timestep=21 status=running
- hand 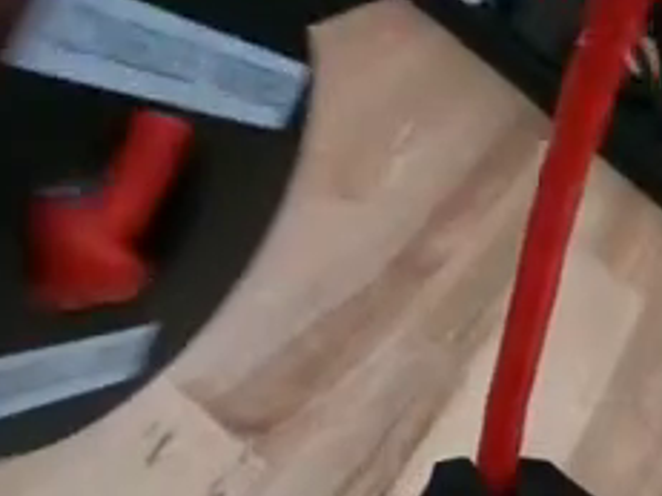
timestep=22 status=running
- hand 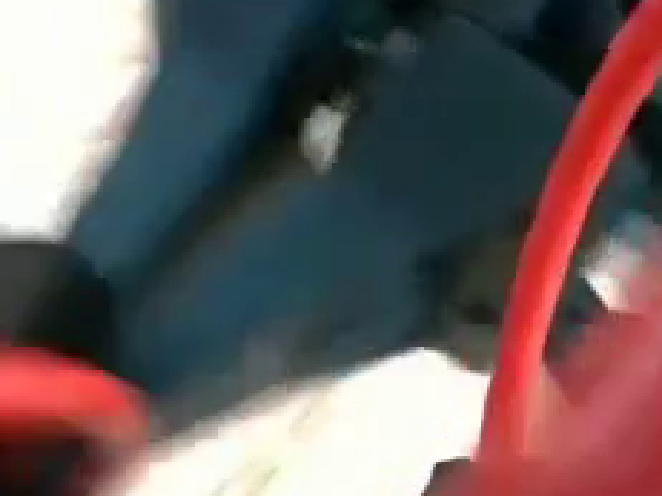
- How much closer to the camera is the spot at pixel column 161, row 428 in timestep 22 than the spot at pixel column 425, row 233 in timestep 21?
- 29.7 cm
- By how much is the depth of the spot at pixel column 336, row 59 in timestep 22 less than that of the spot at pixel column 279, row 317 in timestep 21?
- 21.9 cm
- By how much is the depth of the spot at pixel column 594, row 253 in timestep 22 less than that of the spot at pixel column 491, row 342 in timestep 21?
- 25.6 cm
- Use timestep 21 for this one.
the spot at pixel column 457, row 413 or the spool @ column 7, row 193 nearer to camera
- The spool @ column 7, row 193
